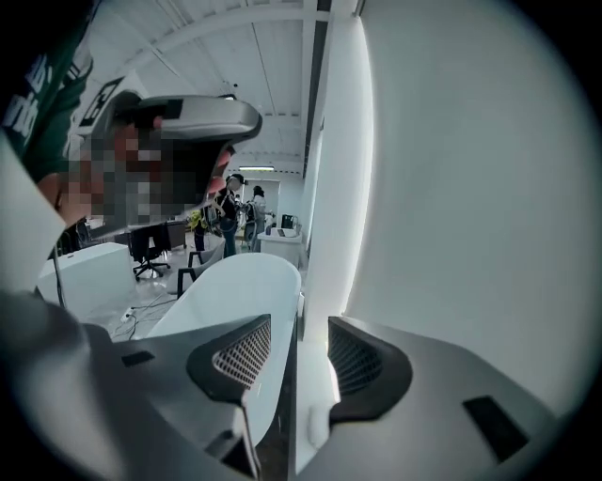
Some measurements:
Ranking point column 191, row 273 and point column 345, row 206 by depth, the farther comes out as point column 191, row 273.
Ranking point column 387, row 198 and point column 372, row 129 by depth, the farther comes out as point column 372, row 129.
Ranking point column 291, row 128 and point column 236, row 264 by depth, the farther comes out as point column 291, row 128.
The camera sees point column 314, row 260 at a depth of 56.5 cm.
